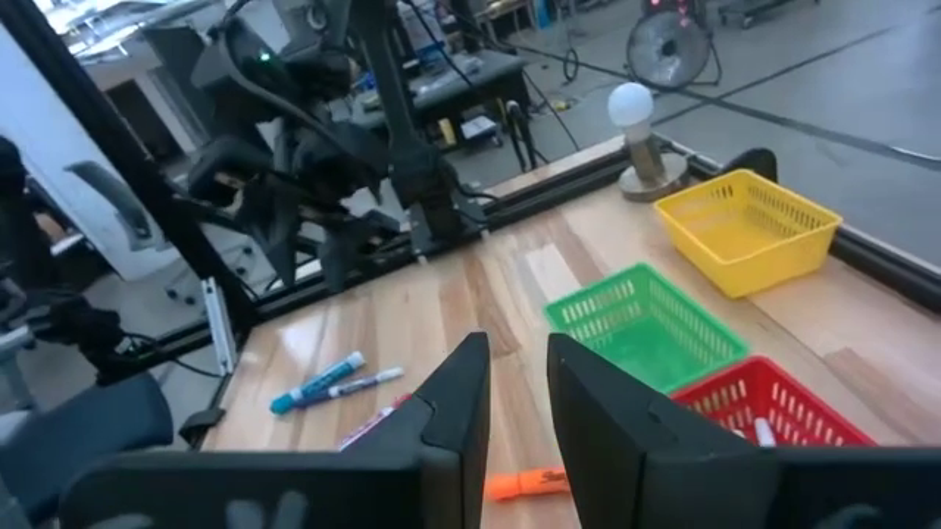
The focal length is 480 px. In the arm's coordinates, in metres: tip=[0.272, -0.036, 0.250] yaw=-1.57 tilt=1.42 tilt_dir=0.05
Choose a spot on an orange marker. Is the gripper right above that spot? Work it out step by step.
Orange marker: pixel (544, 479)
Going straight down, the gripper lands: below the picture
Error right in the picture ~ -0.033 m
Error up in the picture ~ 0.149 m
Picture right, in the arm's axes = (cos(yaw), sin(yaw)) = (cos(-1.57), sin(-1.57)) = (0.001, -1.000)
Picture up, in the arm's axes = (-sin(yaw), cos(yaw)) = (1.000, 0.001)
Move = error right * picture right + error up * picture up = -0.033 * (0.001, -1.000) + 0.149 * (1.000, 0.001) = (0.149, 0.033) m
New position = tip + move = (0.272, -0.036) + (0.149, 0.033) = (0.421, -0.003) m
Distance to move = sqrt(0.149**2 + 0.033**2) = 0.153 m
Lined up (within 0.02 m)? 0.153 >= 0.02, so no
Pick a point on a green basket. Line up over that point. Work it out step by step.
Green basket: pixel (632, 316)
Going straight down, the gripper lands: below the picture
Error right in the picture ~ 0.079 m
Error up in the picture ~ 0.305 m
Picture right, in the arm's axes = (cos(yaw), sin(yaw)) = (cos(-1.57), sin(-1.57)) = (0.001, -1.000)
Picture up, in the arm's axes = (-sin(yaw), cos(yaw)) = (1.000, 0.001)
Move = error right * picture right + error up * picture up = 0.079 * (0.001, -1.000) + 0.305 * (1.000, 0.001) = (0.305, -0.079) m
New position = tip + move = (0.272, -0.036) + (0.305, -0.079) = (0.577, -0.115) m
Distance to move = sqrt(0.305**2 + (-0.079)**2) = 0.315 m
Lined up before moving (within 0.02 m)? 0.315 >= 0.02, so no
